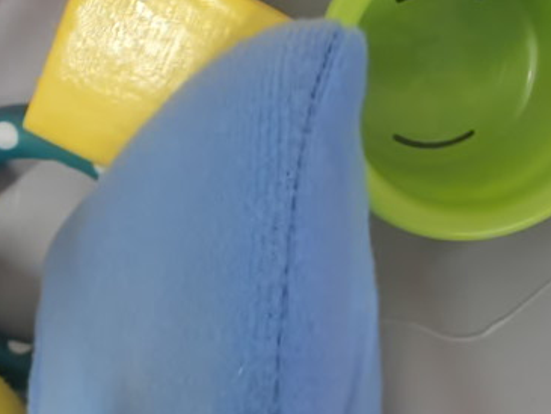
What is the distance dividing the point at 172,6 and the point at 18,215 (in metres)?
0.060

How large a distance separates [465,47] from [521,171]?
0.030 metres

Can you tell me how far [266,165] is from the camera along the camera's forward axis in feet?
0.339

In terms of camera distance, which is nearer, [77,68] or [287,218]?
[287,218]

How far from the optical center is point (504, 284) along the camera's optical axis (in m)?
0.156

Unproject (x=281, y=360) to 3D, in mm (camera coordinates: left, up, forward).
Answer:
(-1, -19, 91)

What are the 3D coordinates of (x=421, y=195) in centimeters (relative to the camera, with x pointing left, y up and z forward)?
(-2.7, 0.2, 14.5)

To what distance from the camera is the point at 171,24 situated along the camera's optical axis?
5.57 inches

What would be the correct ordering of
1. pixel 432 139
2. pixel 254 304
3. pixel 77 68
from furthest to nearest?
pixel 432 139 > pixel 77 68 > pixel 254 304

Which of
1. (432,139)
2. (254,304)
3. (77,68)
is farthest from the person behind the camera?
(432,139)

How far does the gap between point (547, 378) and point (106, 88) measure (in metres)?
0.098

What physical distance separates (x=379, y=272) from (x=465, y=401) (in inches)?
1.31

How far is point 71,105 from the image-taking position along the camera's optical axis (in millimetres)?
145

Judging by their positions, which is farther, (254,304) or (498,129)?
(498,129)

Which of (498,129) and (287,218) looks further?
(498,129)

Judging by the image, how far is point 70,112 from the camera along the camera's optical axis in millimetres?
145

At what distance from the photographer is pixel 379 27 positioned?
0.521ft

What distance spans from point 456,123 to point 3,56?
9.5cm

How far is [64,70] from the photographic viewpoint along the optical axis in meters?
0.143

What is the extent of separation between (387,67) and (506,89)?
0.025 metres

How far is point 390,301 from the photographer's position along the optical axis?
6.28 inches

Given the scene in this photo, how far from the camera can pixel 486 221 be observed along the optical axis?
0.137 m

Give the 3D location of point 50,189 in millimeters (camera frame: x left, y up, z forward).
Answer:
(49, 4, 167)
